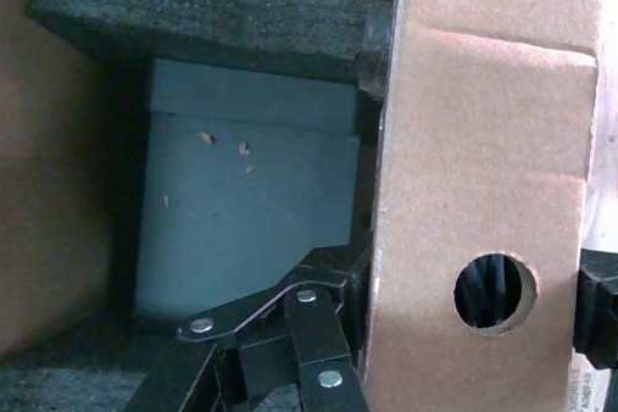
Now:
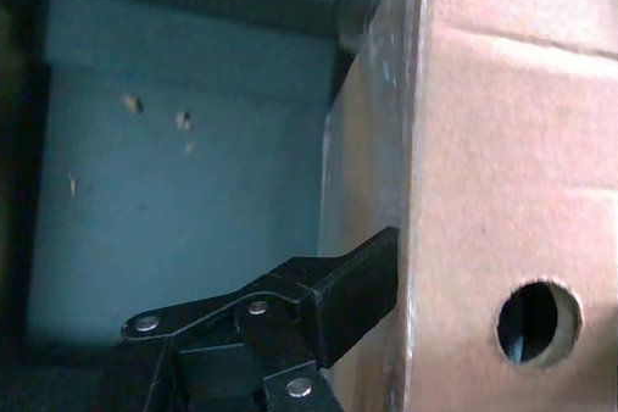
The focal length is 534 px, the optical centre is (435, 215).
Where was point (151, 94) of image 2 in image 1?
[221, 130]
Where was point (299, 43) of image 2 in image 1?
[328, 88]
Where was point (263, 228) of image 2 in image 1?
[305, 228]
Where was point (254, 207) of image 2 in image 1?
[298, 212]
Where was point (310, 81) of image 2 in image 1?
[337, 115]
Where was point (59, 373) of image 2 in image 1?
[159, 339]
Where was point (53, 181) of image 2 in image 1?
[152, 197]
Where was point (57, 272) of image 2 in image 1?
[155, 265]
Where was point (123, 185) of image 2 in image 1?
[202, 199]
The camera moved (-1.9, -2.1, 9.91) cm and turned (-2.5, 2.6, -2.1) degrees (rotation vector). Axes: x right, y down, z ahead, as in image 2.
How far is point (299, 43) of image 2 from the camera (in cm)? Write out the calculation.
In image 1: (328, 88)
Lens distortion: small
With the camera's turn undone = (328, 88) rotated by (2.5, -2.6, 2.1) degrees = (306, 57)
Disparity in y = 57 − 43 = 14 px
Pixels from centre = 57 − 215 = -158 px
Depth = (focal length × move down − pixels from centre × move ahead) / disparity = (534 × (-2.1) − (-158) × 9.91) / 14 = (-1121.4 − (-1565.78)) / 14 = 444.38 / 14 = 31.7 cm
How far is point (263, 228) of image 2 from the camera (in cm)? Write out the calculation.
In image 1: (305, 228)
Lens distortion: small
With the camera's turn undone = (305, 228) rotated by (2.5, -2.6, 2.1) degrees = (279, 199)
Disparity in y = 199 − 228 = -29 px
Pixels from centre = 199 − 215 = -16 px
Depth = (focal length × move down − pixels from centre × move ahead) / disparity = (534 × (-2.1) − (-16) × 9.91) / (-29) = (-1121.4 − (-158.56)) / (-29) = -962.84 / (-29) = 33.2 cm
